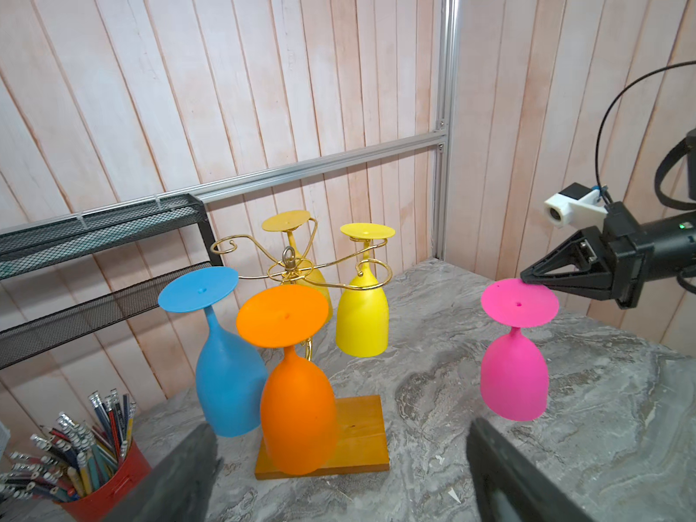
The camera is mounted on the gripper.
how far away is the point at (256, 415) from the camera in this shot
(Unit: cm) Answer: It's 32.2 centimetres away.
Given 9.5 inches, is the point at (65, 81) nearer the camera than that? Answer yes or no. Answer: No
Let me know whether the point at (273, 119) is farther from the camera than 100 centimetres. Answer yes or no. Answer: No
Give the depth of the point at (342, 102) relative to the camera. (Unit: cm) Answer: Maybe 72.0 centimetres.
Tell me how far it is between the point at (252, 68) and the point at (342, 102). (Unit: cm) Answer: About 22.1 centimetres, straight-line.
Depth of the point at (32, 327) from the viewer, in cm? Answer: I'd estimate 41.9 centimetres.
